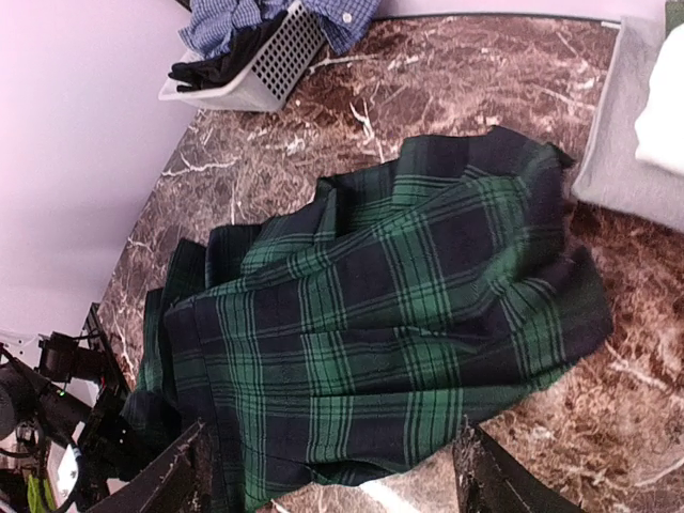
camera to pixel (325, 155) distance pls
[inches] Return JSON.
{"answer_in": 17.1}
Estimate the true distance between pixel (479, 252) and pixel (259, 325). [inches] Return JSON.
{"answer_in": 7.6}
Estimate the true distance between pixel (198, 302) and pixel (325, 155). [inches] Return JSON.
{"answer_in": 9.0}
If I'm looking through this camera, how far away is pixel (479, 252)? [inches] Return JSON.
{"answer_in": 9.4}
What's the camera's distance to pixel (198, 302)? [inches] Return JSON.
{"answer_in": 13.4}
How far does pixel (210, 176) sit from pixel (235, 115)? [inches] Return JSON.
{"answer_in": 5.1}
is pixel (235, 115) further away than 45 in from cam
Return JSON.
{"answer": false}
